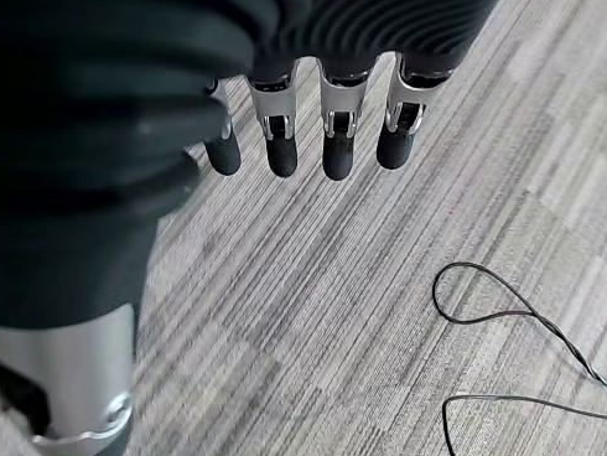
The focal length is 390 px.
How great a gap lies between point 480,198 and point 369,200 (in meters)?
0.177

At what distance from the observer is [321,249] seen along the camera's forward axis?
51.0 centimetres

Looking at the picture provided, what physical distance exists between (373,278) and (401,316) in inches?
2.59

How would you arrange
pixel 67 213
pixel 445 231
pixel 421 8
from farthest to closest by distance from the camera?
pixel 445 231 > pixel 421 8 > pixel 67 213

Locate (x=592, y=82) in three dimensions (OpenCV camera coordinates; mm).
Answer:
(488, -244, 679)

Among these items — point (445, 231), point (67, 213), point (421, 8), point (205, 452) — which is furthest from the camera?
point (445, 231)

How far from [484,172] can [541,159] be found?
0.111 m

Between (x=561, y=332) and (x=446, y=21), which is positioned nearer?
(x=446, y=21)

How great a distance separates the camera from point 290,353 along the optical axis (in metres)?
0.470

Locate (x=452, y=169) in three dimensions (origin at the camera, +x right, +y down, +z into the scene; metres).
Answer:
(0.220, -0.085, 0.582)

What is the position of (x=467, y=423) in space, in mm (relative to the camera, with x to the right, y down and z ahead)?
(228, 271, 518)

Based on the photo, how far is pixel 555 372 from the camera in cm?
57.9

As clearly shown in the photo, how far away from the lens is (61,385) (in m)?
0.065

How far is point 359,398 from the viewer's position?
482 mm

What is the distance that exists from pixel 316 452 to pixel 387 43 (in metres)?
0.483

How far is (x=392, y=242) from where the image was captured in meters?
0.539

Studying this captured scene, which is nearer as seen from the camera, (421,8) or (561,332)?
(421,8)

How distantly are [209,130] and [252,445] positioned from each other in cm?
46.1

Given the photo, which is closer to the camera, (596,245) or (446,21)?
(446,21)

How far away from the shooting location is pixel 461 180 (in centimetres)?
58.3

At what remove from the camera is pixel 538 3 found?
672 millimetres

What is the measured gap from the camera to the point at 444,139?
0.587 metres

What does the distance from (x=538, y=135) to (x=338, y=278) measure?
16.00 inches
